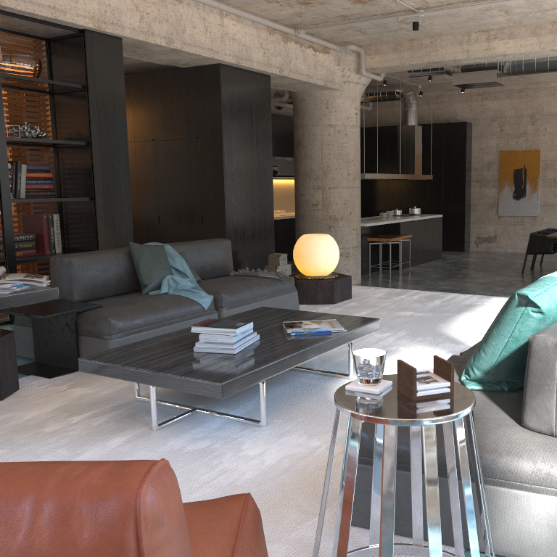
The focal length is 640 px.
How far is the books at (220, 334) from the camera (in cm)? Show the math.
Edges: (191, 332), (256, 332)
Actual size ≈ 33.4 cm
Apparent size = 256 − 191 = 65 px
Depth = focal length × actual size ÷ apparent size = 640 × 33.4 ÷ 65 = 328.9 cm
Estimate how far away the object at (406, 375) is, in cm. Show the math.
Edges: (346, 386), (453, 377)
Actual size ≈ 28.3 cm
Apparent size = √((453 − 346)² + (386 − 377)²) = 107 px
Depth = focal length × actual size ÷ apparent size = 640 × 28.3 ÷ 107 = 169.3 cm
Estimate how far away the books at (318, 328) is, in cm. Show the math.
Edges: (285, 330), (344, 327)
Actual size ≈ 34.1 cm
Apparent size = √((344 − 285)² + (330 − 327)²) = 59 px
Depth = focal length × actual size ÷ apparent size = 640 × 34.1 ÷ 59 = 369.9 cm
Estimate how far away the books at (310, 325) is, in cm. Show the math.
Edges: (283, 327), (341, 325)
Actual size ≈ 33.7 cm
Apparent size = √((341 − 283)² + (327 − 325)²) = 58 px
Depth = focal length × actual size ÷ apparent size = 640 × 33.7 ÷ 58 = 371.9 cm
